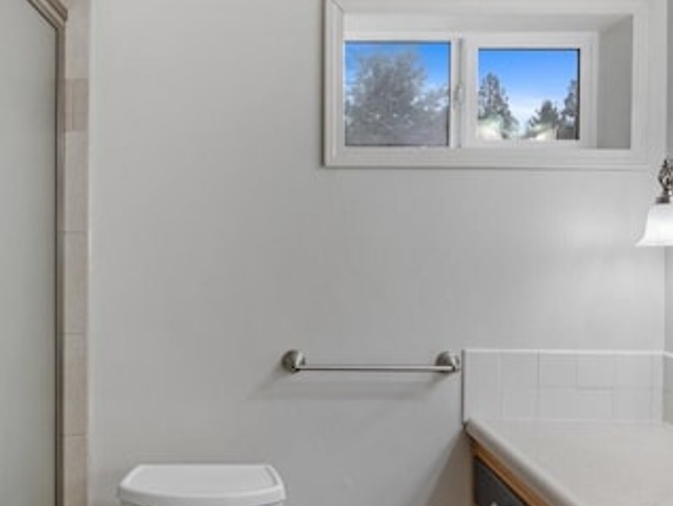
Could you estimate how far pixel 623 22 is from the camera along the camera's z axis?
2.40 meters

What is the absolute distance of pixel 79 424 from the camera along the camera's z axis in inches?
83.0

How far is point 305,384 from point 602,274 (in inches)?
38.9

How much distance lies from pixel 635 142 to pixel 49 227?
1823 mm

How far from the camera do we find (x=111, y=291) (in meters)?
2.15

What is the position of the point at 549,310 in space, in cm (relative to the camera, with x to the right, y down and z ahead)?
(65, 18, 234)

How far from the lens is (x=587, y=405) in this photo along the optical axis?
2.35 m

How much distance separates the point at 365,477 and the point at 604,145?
52.6 inches

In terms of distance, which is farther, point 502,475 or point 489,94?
point 489,94

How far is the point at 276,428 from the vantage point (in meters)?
2.23

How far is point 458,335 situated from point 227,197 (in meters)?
0.85

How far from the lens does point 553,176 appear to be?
7.61 ft

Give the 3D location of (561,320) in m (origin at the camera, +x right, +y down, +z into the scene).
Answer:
(0.69, 0.21, 2.35)

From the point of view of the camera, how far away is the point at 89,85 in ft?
6.90

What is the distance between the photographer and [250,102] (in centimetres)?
220

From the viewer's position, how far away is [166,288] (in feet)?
7.13

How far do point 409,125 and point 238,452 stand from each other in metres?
1.20

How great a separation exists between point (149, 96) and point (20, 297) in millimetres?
781

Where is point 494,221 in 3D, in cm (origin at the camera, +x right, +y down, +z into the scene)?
(48, -10, 231)
